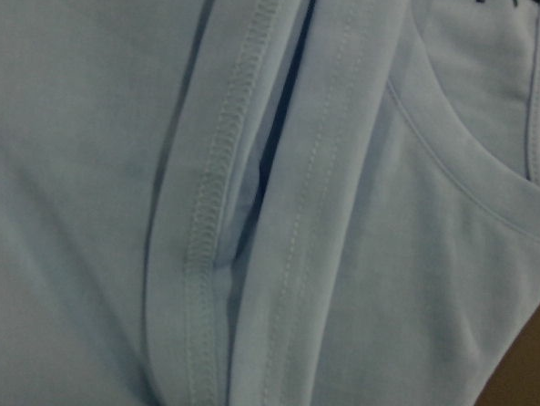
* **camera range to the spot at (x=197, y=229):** 5 inches
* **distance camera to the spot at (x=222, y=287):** 6 inches
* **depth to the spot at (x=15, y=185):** 5 inches
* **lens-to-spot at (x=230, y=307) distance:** 6 inches
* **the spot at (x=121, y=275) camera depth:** 5 inches
